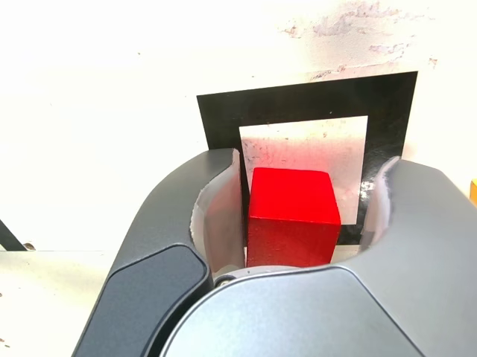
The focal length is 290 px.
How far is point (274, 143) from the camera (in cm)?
14.9
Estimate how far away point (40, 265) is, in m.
0.241
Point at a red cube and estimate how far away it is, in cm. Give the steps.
Pixel: (294, 215)
Edge pixels: (249, 217), (340, 220)
Apparent span = √((340 - 249)² + (220 - 217)²) = 91 px
Real span ≈ 3.9 cm
Depth = focal length · real span / apparent span = 290 · 3.9 / 91 = 12.4 cm
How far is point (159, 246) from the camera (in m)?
0.074
